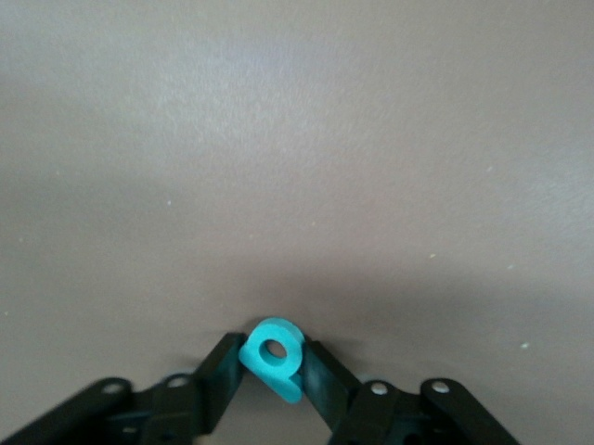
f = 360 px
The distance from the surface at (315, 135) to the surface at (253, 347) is 0.09 metres.
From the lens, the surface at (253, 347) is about 0.15 metres away.
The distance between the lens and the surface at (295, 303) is 0.15 metres.
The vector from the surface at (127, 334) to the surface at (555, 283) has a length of 0.18 metres.
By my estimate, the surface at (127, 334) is 0.16 metres from the camera.
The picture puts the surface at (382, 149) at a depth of 0.15 metres.
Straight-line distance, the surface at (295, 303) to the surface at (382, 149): 0.07 metres.
